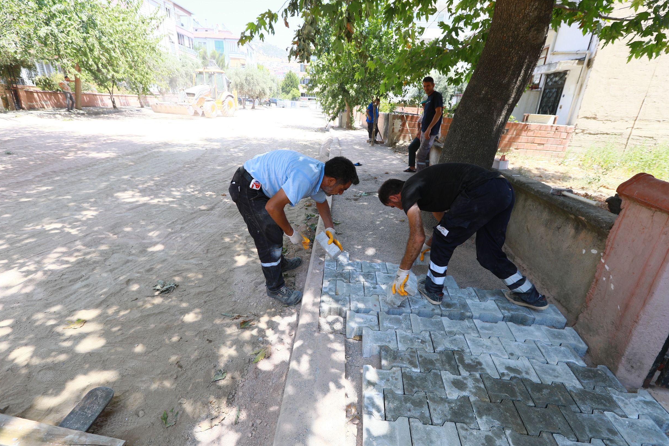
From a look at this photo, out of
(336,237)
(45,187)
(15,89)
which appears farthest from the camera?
(15,89)

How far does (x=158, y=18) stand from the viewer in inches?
868

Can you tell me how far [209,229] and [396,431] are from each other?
12.4ft

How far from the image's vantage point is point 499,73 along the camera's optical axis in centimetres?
354

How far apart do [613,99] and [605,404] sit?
989 cm

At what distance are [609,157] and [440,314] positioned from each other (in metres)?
7.43

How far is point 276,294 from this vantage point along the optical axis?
10.5 feet

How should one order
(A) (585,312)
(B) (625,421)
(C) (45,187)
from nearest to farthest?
(B) (625,421), (A) (585,312), (C) (45,187)

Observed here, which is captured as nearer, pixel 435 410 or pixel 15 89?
pixel 435 410

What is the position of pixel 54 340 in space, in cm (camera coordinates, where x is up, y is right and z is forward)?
(-95, -225, 264)

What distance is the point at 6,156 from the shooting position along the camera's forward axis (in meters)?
7.88

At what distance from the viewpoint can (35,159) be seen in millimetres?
7825

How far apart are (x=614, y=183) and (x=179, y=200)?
25.0ft

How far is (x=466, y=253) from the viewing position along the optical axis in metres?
4.13

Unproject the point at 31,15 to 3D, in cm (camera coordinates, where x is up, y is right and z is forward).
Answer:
(941, -1370, 1476)

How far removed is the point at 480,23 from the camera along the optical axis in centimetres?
489

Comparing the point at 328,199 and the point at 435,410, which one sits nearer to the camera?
the point at 435,410

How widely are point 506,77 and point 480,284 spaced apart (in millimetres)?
2262

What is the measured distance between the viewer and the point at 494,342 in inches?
100

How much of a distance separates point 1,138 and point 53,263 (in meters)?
10.1

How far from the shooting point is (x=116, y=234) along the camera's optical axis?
436cm

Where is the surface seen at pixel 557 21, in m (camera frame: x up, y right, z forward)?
(2.88, 3.19, 4.65)

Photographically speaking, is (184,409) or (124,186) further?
(124,186)
